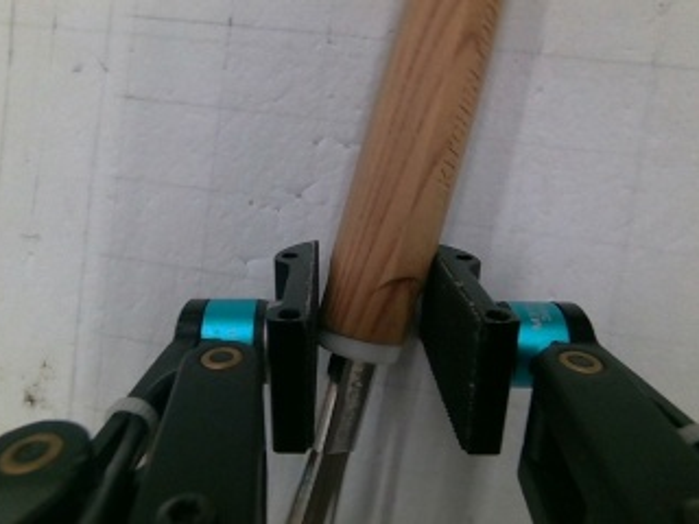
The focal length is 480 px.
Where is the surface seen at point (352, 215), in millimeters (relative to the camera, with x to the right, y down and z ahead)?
(0, -9, 87)

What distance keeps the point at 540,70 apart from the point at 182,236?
0.296 feet

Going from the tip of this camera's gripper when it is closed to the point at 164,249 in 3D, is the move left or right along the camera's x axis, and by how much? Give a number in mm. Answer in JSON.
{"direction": "left", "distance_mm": 49}

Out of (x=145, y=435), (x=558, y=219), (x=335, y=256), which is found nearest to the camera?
(x=145, y=435)

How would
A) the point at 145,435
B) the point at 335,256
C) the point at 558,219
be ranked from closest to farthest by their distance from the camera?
the point at 145,435
the point at 335,256
the point at 558,219

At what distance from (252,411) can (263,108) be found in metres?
0.08

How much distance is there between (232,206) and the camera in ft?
0.36

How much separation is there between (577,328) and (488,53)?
5.6cm

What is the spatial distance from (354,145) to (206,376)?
6.6 centimetres

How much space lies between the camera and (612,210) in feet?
0.35

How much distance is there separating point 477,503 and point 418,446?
0.062ft

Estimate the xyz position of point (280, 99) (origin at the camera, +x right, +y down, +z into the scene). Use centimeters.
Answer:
(-1.6, -3.8, 11.0)

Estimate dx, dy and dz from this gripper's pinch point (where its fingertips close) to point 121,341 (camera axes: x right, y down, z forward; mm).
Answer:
(-61, 12, 1)

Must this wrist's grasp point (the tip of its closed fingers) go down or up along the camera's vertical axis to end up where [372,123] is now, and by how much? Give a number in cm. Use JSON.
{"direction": "up", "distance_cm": 3.6}

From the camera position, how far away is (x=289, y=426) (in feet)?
0.25

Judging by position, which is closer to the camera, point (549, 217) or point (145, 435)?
point (145, 435)

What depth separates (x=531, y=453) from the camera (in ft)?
0.23

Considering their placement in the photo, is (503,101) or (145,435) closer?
(145,435)

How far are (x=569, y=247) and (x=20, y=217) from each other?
13.2 cm

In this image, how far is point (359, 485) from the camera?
0.11m

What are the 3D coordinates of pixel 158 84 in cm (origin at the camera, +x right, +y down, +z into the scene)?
(-4.6, -4.3, 11.1)

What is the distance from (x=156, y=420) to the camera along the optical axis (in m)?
0.06

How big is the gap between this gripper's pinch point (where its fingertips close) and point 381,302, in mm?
30

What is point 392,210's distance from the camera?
0.304ft

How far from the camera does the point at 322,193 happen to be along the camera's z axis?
0.11m

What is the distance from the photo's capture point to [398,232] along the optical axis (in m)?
0.09
